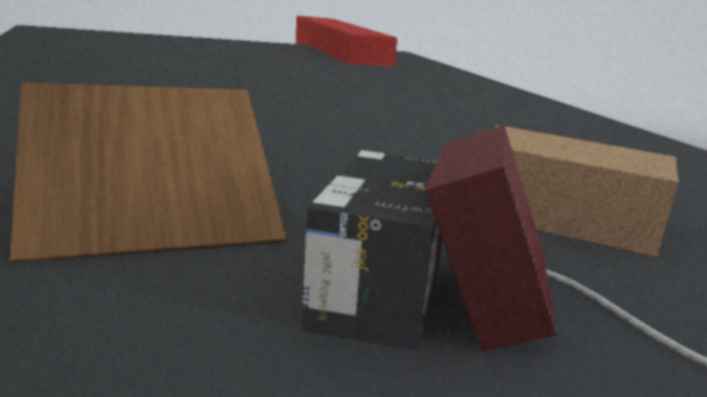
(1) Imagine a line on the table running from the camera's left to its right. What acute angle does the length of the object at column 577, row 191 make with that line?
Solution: 27 degrees
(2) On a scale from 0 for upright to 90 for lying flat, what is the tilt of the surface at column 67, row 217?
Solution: 62 degrees
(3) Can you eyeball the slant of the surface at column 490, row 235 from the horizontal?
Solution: 90 degrees
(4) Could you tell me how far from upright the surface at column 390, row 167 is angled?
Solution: 90 degrees
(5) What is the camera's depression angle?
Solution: 19 degrees
